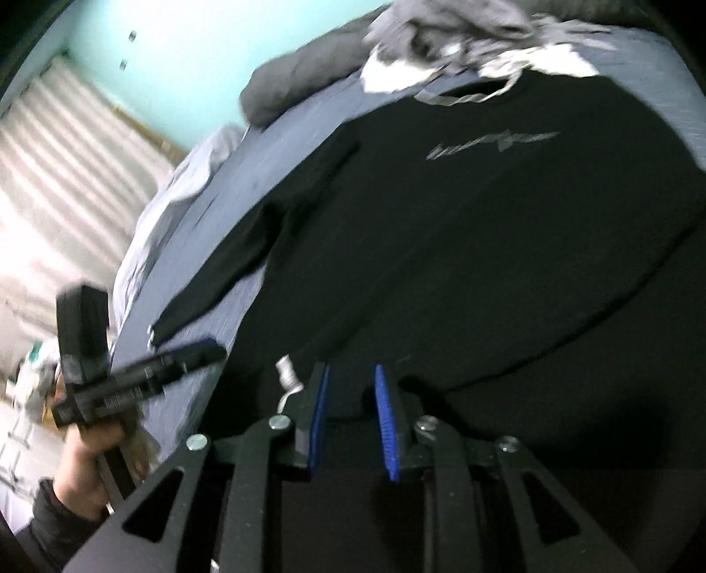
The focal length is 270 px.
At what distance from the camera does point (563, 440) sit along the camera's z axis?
0.266 ft

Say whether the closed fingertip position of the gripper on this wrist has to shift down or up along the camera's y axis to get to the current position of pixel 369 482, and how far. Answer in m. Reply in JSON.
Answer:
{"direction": "down", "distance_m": 0.063}

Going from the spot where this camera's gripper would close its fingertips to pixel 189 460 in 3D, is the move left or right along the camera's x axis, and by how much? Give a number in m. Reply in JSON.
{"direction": "left", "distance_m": 0.047}

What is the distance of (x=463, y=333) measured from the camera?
13.7cm

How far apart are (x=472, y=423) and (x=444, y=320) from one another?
0.060m

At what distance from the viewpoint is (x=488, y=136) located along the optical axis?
19.1 cm

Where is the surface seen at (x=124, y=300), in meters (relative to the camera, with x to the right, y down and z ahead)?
(-0.864, -0.009, 0.762)

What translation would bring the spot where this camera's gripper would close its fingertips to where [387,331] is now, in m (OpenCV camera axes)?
(0.021, -0.018, 0.039)

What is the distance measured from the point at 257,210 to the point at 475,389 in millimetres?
377

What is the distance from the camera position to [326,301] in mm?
214

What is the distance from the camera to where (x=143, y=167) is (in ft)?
4.149

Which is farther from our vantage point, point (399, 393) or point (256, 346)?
point (256, 346)

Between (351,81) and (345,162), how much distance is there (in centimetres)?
55.2

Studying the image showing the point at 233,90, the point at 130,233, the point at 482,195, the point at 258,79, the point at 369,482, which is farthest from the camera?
the point at 130,233

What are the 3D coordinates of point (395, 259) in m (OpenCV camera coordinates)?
(0.031, -0.031, 0.192)

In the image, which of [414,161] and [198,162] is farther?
[198,162]

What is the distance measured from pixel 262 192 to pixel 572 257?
1.580 ft

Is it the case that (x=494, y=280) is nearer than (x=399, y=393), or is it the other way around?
(x=399, y=393)

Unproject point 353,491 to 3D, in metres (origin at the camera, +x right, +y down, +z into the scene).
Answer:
(0.001, 0.107, 0.127)

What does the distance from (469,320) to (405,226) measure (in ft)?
0.312

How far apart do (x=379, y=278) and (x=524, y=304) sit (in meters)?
0.102

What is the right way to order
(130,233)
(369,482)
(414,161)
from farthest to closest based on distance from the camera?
(130,233)
(414,161)
(369,482)

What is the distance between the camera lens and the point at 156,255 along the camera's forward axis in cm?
84.8

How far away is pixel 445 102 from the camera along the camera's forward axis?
0.812 ft

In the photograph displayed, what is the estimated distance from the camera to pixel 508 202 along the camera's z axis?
6.06 inches

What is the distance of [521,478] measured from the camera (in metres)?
0.051

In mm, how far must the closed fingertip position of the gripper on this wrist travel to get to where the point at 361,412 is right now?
38
